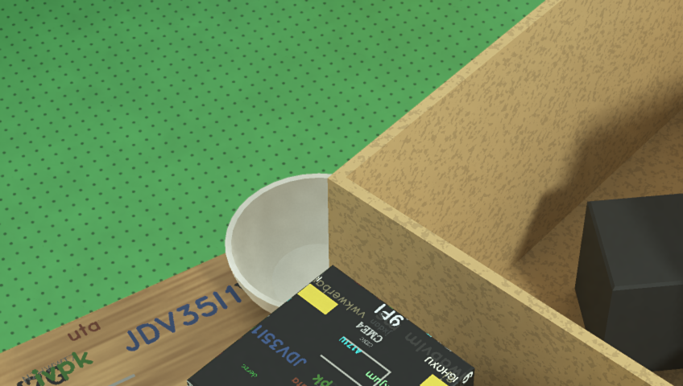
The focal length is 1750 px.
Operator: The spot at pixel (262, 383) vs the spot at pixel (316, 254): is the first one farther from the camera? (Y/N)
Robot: N
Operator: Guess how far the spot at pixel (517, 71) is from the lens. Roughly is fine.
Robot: 78 centimetres
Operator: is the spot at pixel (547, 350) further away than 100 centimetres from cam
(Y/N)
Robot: N
